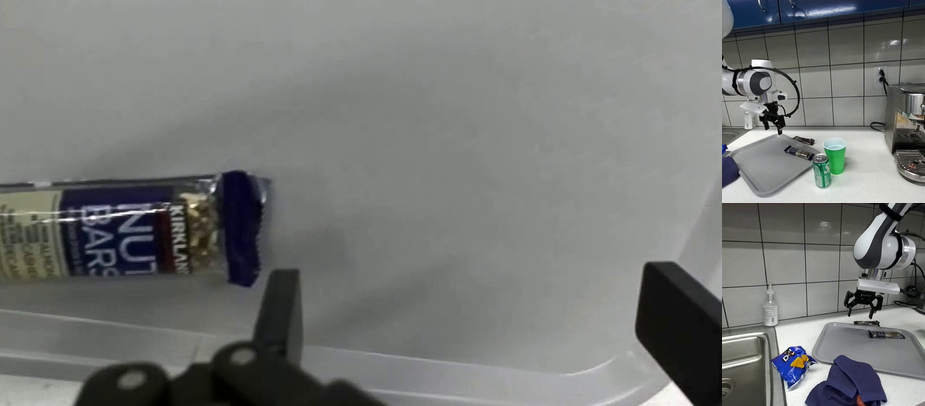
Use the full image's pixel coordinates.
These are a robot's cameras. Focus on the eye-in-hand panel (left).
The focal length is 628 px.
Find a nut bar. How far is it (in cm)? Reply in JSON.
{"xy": [33, 237], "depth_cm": 22.8}
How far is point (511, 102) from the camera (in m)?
0.25
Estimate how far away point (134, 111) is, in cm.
23.3
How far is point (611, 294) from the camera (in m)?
0.30
